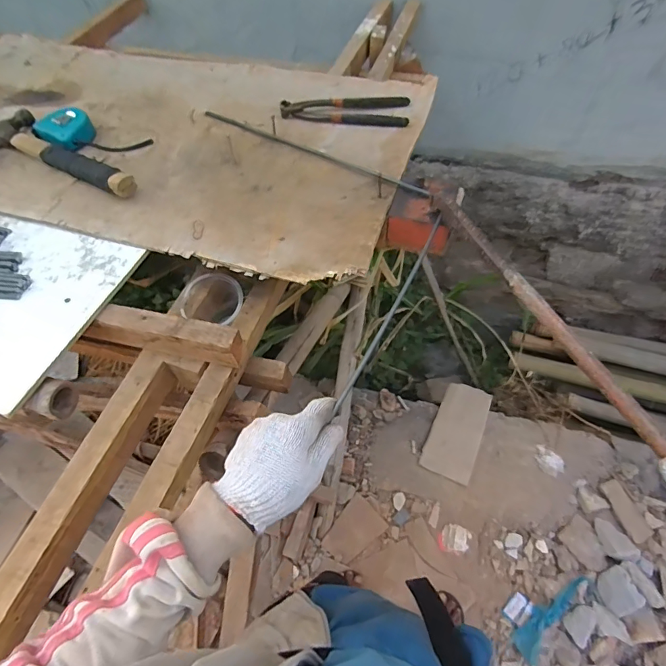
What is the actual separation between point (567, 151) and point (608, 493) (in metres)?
1.086

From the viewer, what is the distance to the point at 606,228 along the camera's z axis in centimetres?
151.8

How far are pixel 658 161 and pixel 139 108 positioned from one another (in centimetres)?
146.2

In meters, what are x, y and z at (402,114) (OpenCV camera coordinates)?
(0.121, -0.381, 0.762)

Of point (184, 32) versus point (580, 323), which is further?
point (580, 323)

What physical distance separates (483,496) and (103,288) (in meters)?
1.251

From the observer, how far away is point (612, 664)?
1099 millimetres

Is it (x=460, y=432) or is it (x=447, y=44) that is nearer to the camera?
(x=447, y=44)

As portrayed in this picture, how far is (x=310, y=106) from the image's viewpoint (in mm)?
780

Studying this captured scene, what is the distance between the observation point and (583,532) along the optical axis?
126.9cm

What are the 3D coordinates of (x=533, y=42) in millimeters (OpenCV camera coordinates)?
(550, -797, 1202)

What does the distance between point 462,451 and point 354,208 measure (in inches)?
41.25

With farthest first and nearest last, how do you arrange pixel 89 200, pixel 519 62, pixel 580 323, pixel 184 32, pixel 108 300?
pixel 580 323
pixel 184 32
pixel 519 62
pixel 89 200
pixel 108 300

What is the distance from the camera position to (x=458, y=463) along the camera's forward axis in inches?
56.04

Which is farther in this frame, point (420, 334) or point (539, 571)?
point (420, 334)

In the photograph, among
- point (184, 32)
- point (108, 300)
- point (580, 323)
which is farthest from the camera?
point (580, 323)

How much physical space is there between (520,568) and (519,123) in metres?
1.345

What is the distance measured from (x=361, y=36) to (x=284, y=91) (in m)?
0.404

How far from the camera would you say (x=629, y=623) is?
44.58 inches

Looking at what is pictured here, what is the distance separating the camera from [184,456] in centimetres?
53.1

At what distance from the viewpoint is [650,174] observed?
4.534 feet

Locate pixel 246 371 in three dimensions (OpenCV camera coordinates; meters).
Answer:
(-0.130, 0.058, 0.660)

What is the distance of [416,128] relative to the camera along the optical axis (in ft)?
2.438
